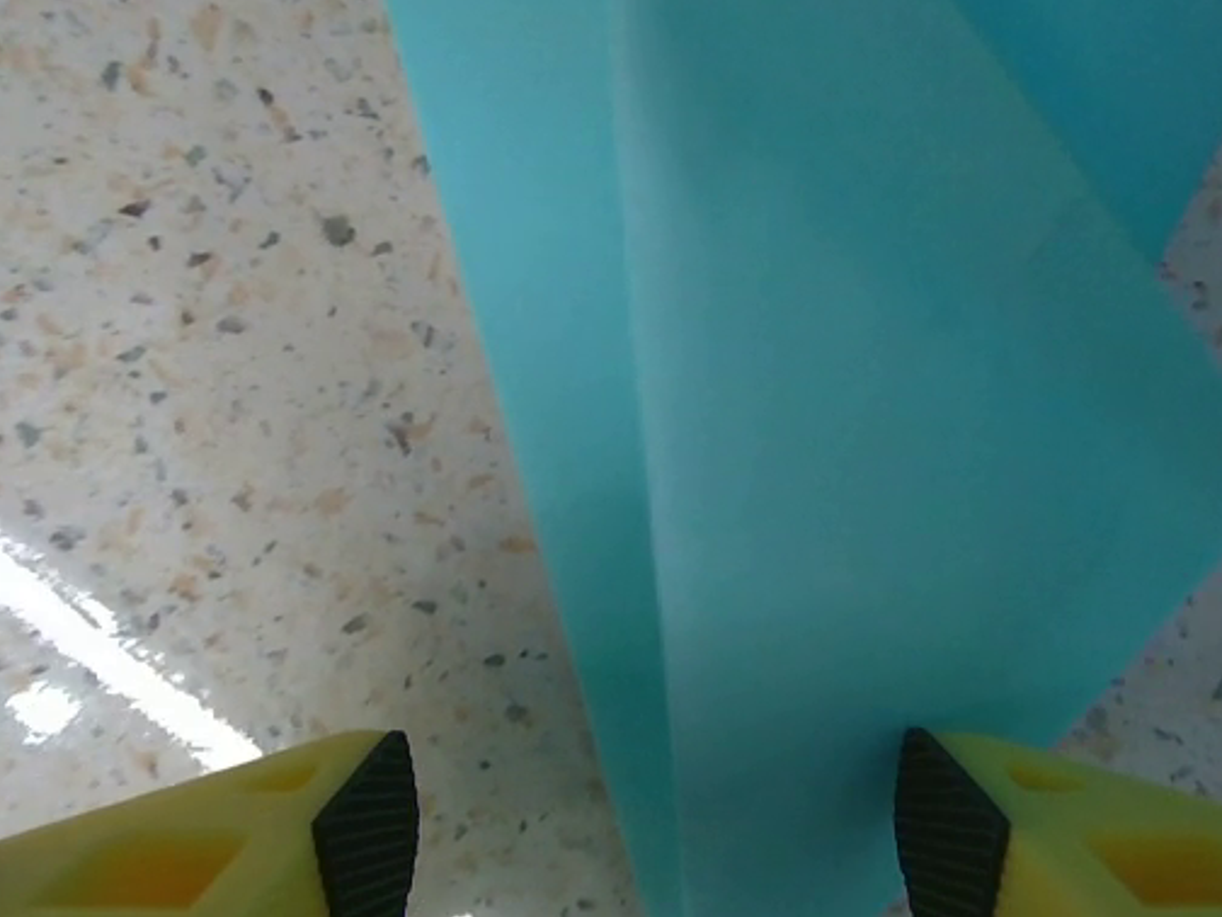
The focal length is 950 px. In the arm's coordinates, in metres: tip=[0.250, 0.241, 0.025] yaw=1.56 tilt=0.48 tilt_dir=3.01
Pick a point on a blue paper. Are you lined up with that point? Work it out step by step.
Blue paper: at (878, 442)
Going straight down, the gripper lands at: (648, 730)
Gap right in the picture ≈ 0.027 m
Gap up in the picture ≈ 0.032 m
Picture right, in the arm's axes = (cos(yaw), sin(yaw)) = (cos(1.56), sin(1.56)) = (0.011, 1.000)
Picture up, in the arm's axes = (-sin(yaw), cos(yaw)) = (-1.000, 0.011)
Move = gap right × picture right + gap up × picture up = 0.027 × (0.011, 1.000) + 0.032 × (-1.000, 0.011) = (-0.032, 0.027) m
Goal = tip + move = (0.250, 0.241) + (-0.032, 0.027) = (0.218, 0.268) m
Length of the move = √((-0.032)² + 0.027²) = 0.042 m
Lined up (within 0.02 m)? 0.042 ≥ 0.02, so no
